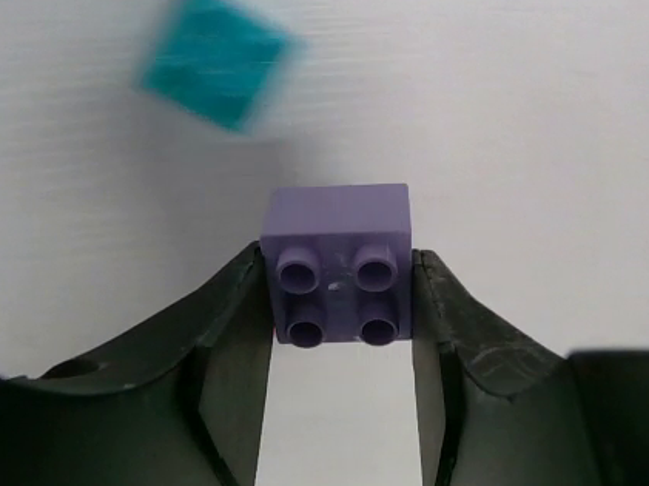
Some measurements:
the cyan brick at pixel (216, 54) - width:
33 millimetres
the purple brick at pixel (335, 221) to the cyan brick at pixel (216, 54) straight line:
63 millimetres
